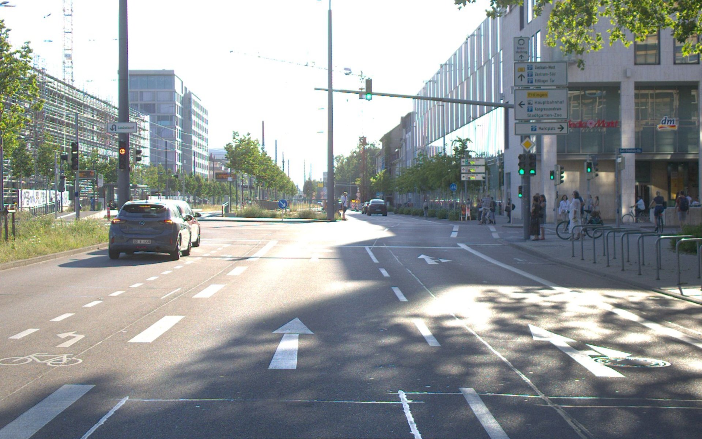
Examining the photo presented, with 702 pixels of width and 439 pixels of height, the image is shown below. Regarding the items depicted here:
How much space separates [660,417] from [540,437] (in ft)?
4.56

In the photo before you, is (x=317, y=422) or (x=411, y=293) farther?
(x=411, y=293)

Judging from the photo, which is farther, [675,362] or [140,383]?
[675,362]

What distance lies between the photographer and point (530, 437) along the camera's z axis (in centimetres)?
838

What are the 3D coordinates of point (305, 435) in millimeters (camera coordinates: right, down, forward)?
(-290, 1452, 8313)

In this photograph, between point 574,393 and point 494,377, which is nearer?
point 574,393

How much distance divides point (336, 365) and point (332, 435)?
358cm

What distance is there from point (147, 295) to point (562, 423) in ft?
38.8

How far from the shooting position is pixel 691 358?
43.5 ft

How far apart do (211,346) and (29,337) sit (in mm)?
2093

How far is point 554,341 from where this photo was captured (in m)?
14.4

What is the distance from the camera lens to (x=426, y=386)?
10501 mm

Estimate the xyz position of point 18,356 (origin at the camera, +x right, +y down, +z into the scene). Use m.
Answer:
(-3.20, 1.36, 12.11)

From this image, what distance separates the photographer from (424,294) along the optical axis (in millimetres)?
21029

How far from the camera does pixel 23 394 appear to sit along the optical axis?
987cm

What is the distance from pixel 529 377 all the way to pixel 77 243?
79.1 feet

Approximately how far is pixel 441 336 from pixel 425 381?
3817mm

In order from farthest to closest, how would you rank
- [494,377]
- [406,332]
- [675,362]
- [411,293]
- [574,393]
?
[411,293] > [406,332] > [675,362] > [494,377] > [574,393]

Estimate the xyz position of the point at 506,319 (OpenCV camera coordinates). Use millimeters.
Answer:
(2153, 1419, 17082)

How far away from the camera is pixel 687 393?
420 inches

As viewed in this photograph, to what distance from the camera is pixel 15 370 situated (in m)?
11.2

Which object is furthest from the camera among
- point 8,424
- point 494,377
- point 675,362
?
point 675,362

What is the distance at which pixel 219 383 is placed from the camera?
1053 centimetres
